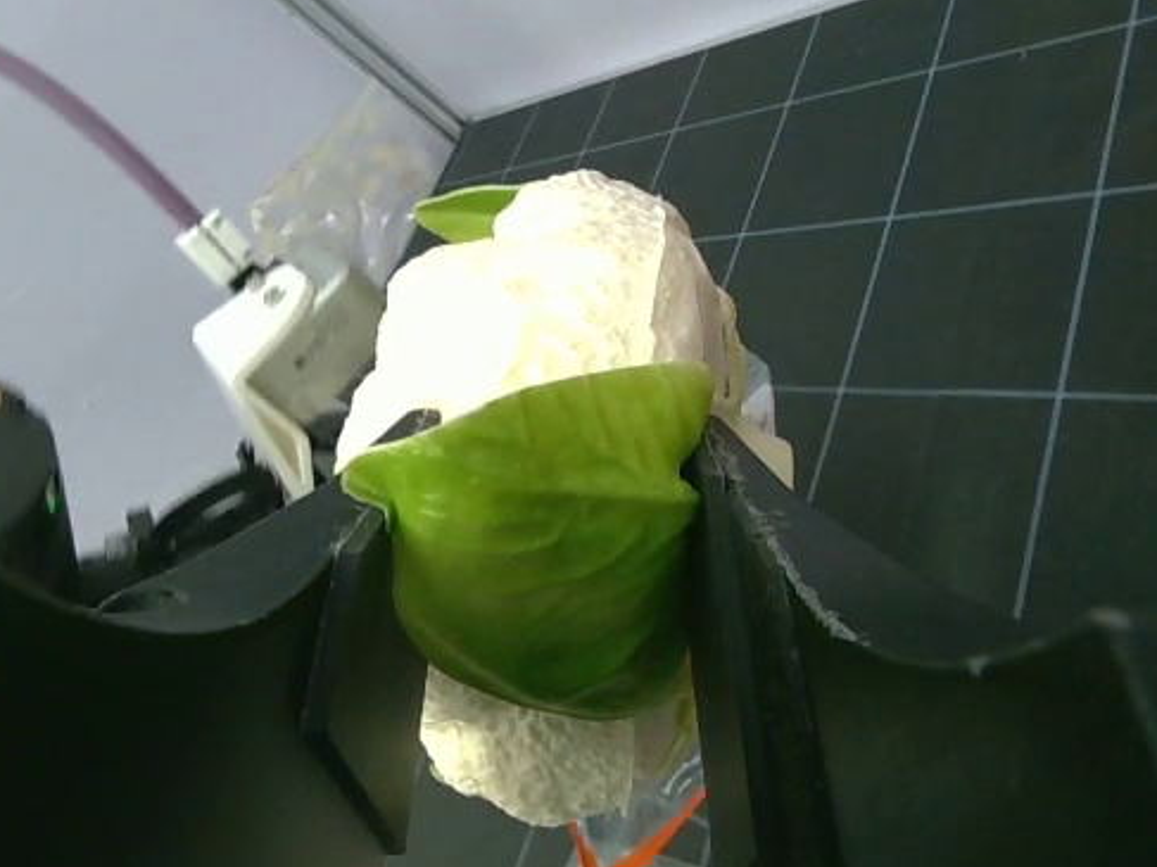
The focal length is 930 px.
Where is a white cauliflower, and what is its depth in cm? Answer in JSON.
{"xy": [590, 281], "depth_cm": 13.4}
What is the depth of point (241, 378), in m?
0.234
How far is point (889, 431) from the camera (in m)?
0.449
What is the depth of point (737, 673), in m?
0.088
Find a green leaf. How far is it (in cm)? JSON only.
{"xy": [538, 511], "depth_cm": 10.6}
